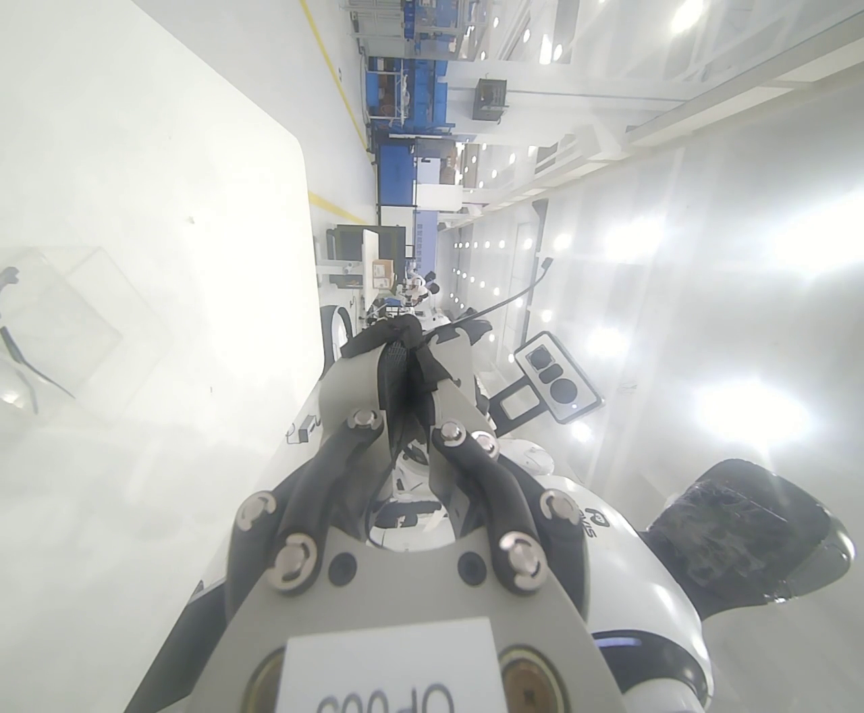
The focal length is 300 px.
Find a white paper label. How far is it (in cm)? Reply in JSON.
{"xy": [442, 667], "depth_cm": 4.8}
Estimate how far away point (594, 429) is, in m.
4.97
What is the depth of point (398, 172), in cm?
562.0
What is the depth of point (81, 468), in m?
0.24
